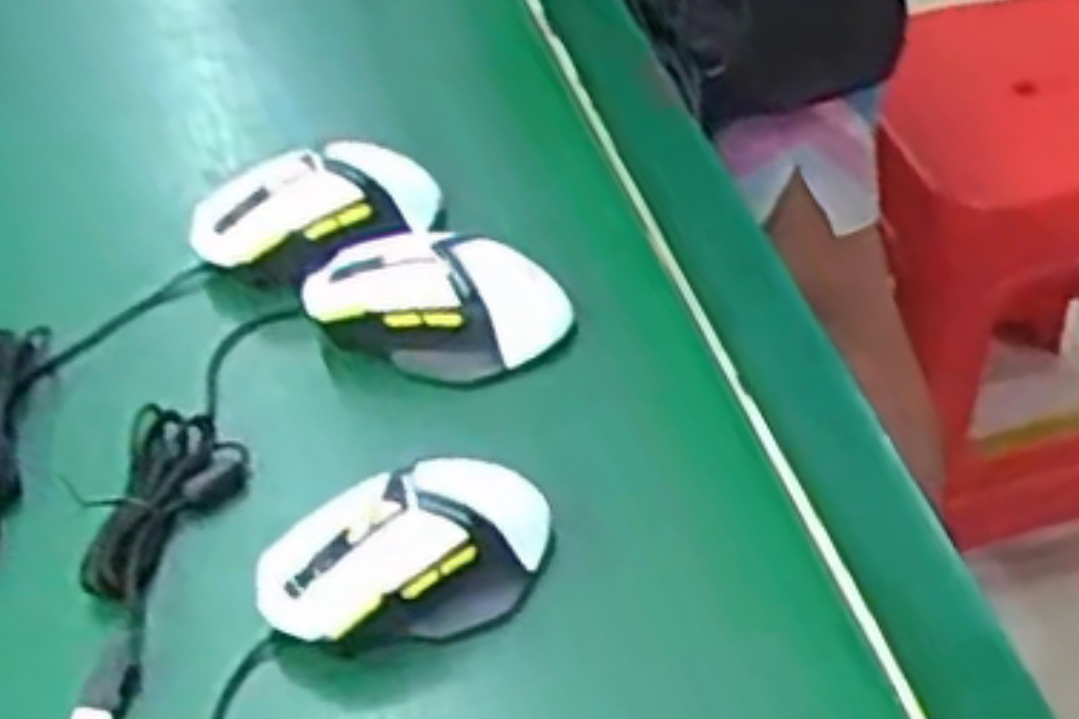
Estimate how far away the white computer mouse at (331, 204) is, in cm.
78.9
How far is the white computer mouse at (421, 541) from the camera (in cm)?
65.5
